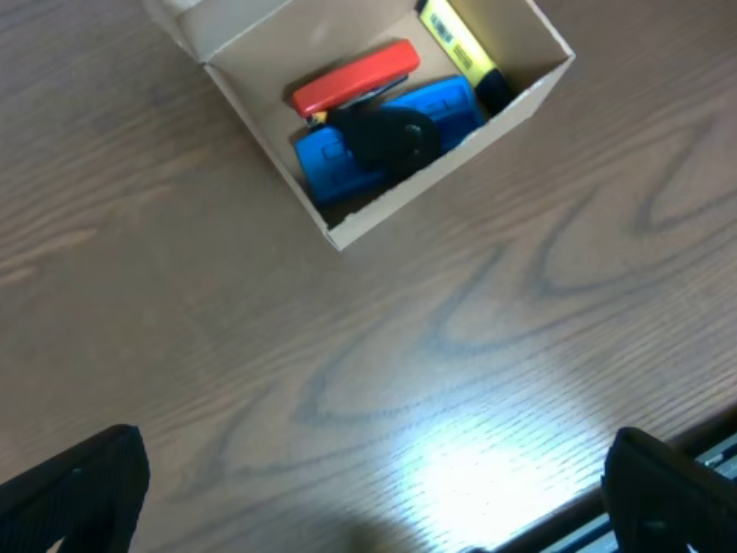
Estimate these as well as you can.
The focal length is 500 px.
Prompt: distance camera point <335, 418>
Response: About 15.5in

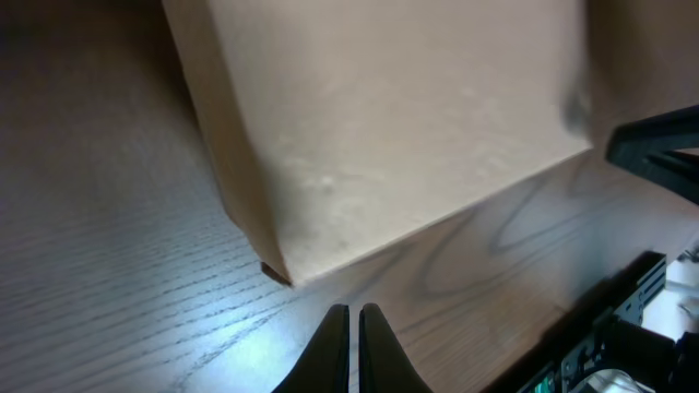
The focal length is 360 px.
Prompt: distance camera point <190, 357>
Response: About 8.4in

